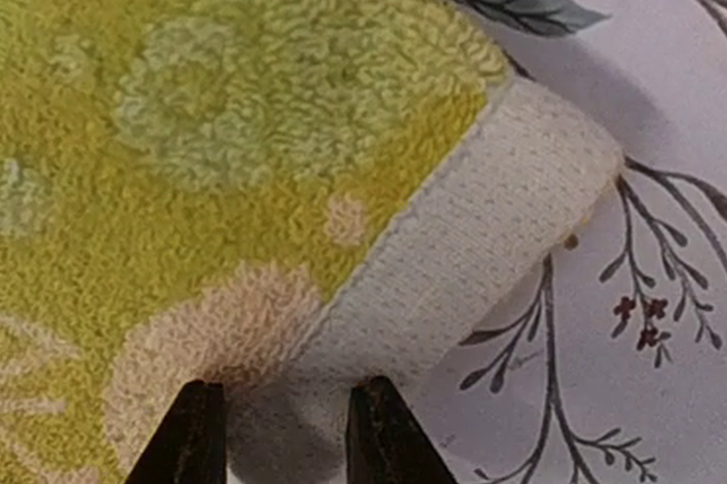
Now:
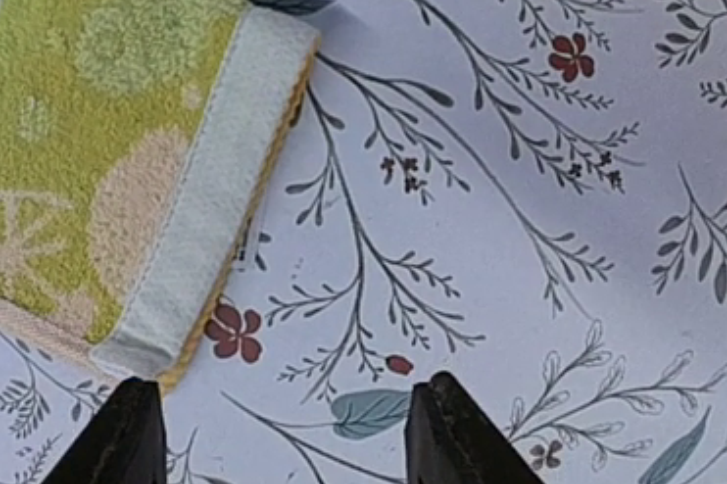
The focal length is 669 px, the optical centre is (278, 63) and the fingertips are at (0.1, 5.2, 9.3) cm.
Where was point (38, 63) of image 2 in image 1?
[31, 97]
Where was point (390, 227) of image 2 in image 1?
[599, 396]
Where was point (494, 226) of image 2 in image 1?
out of view
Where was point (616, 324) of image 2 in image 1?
out of view
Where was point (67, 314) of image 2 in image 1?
out of view
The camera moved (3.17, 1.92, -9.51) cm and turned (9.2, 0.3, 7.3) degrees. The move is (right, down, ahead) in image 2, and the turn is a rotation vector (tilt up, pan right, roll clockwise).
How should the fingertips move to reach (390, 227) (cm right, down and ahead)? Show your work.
In image 1: (599, 396)
Lens distortion: too large to triangulate
Estimated depth ~ 18.3 cm
Right of the camera ~ 3.2 cm
Down from the camera ~ 4.6 cm
Offset = (right, down, depth) - fingertips = (3.2, 4.6, 18.3) - (0.1, 5.2, 9.3) = (3.1, -0.6, 9.0) cm
Between the fingers? no
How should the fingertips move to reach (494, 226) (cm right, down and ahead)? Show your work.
In image 1: out of view, so can't triangulate
Estimated depth ~ 18.1 cm
Right of the camera ~ 6.2 cm
Down from the camera ~ 4.7 cm
Offset = (right, down, depth) - fingertips = (6.2, 4.7, 18.1) - (0.1, 5.2, 9.3) = (6.1, -0.5, 8.8) cm
Between the fingers? no
